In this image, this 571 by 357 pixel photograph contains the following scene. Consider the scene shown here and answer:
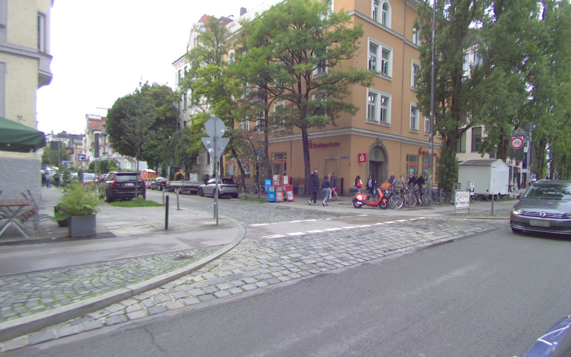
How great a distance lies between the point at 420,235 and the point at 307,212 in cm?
564

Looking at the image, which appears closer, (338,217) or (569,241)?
(569,241)

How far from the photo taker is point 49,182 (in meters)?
34.7

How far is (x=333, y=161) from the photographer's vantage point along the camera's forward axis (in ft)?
82.5

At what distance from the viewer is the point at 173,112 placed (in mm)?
45240

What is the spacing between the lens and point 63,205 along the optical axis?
7.31 metres

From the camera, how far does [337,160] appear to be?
976 inches

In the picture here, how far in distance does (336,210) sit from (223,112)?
16.2 meters

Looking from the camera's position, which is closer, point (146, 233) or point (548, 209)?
point (146, 233)

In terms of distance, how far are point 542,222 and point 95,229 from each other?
11603 millimetres

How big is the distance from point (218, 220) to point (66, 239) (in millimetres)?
4216

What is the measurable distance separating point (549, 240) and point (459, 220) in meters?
3.27

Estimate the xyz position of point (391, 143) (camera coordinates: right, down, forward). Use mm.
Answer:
(8915, -2784, 26953)

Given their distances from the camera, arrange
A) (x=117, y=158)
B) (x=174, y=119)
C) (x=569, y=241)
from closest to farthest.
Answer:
(x=569, y=241) < (x=174, y=119) < (x=117, y=158)

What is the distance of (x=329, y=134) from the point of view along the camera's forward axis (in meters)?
25.4

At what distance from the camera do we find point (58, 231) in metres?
7.93

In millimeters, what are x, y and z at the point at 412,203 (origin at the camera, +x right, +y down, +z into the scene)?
(6802, 1270, 17194)

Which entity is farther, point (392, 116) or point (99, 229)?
point (392, 116)

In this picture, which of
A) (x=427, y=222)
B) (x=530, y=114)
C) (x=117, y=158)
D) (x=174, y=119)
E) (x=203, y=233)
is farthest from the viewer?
(x=117, y=158)

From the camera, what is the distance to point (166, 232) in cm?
800

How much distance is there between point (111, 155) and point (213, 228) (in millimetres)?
79913

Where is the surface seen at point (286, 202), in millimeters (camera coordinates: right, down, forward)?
(74, 1317, 18373)

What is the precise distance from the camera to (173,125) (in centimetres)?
4897
